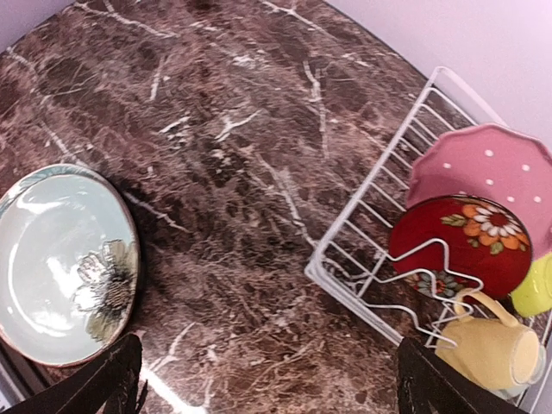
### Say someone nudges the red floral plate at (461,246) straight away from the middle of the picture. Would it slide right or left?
right

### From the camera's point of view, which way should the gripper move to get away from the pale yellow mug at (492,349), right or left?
left

